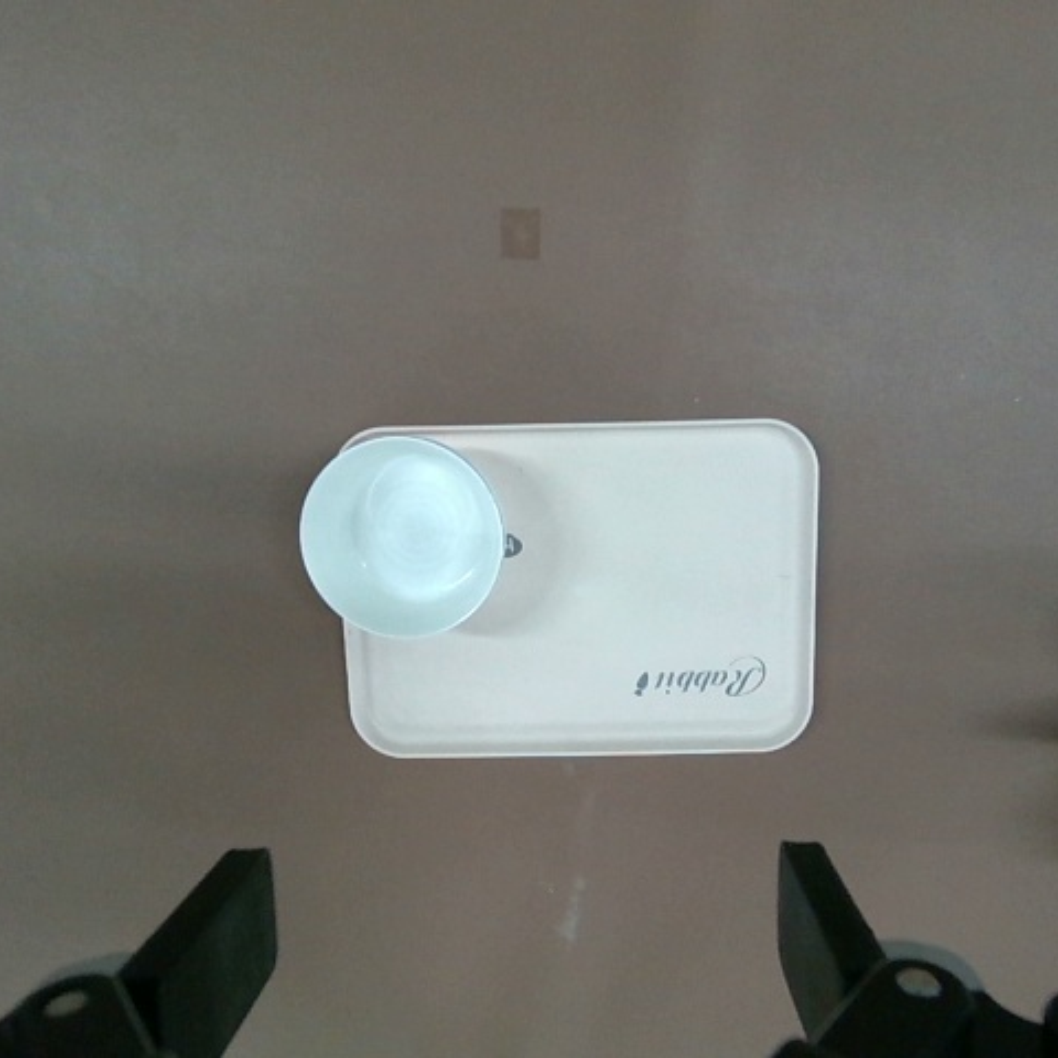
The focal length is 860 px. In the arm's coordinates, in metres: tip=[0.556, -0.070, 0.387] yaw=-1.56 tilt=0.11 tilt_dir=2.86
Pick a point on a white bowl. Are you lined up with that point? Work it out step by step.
White bowl: at (404, 523)
Going straight down, the gripper lands at: (587, 514)
Offset right in the image: about -0.114 m
Offset up in the image: about 0.000 m
Image right, in the arm's axes = (cos(yaw), sin(yaw)) = (cos(-1.56), sin(-1.56)) = (0.011, -1.000)
Image up, in the arm's axes = (-sin(yaw), cos(yaw)) = (1.000, 0.011)
Move = offset right * image right + offset up * image up = -0.114 * (0.011, -1.000) + 0.000 * (1.000, 0.011) = (-0.001, 0.114) m
Goal = tip + move = (0.556, -0.070) + (-0.001, 0.114) = (0.555, 0.044) m
Distance to move = sqrt((-0.001)^2 + 0.114^2) = 0.114 m
Lined up (within 0.02 m)? 0.114 >= 0.02, so no
